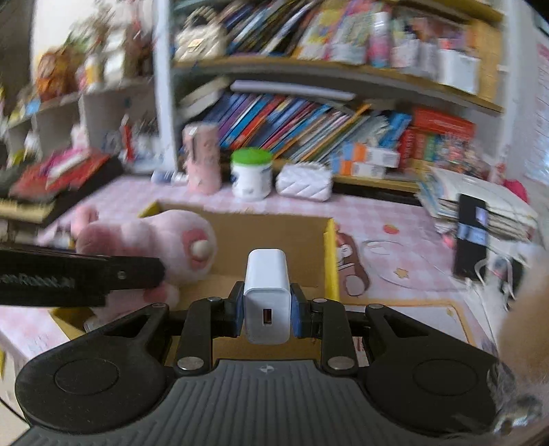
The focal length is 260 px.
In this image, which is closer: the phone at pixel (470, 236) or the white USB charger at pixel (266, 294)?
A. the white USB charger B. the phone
A
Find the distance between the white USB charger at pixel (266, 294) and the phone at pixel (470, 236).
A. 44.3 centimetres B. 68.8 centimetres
A
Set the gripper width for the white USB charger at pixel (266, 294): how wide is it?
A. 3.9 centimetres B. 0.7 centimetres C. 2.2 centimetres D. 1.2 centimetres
C
